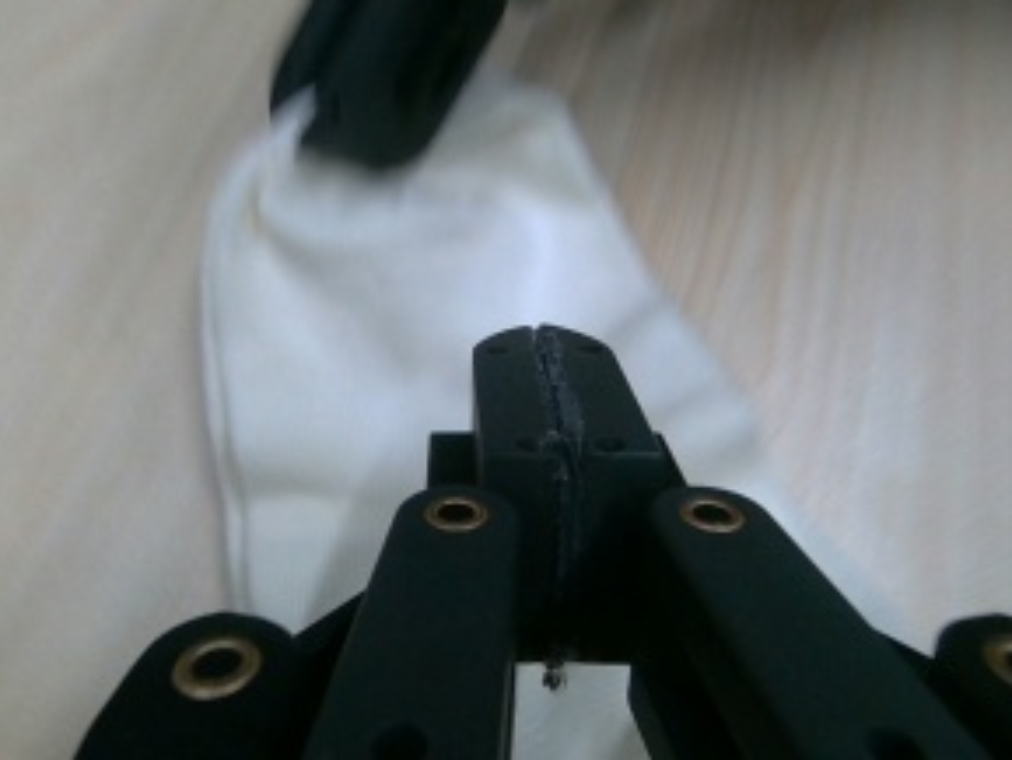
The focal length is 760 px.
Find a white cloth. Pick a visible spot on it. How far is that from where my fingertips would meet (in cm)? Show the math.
Where the fingertips would meet: at (534, 390), depth ≈ 11.4 cm
White cloth: at (372, 271), depth ≈ 15.4 cm
Forward = object depth − fingertip depth = 15.4 − 11.4 = 4.0 cm
Right of the fingertips ≈ -2.9 cm
Down from the fingertips ≈ -2.1 cm
Straight-line distance = √(forward² + right² + down²) = √(4.0² + (-2.9)² + (-2.1)²) = 5.4 cm
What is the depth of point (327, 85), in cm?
13.3
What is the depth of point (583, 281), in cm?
15.9
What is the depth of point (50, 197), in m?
0.170
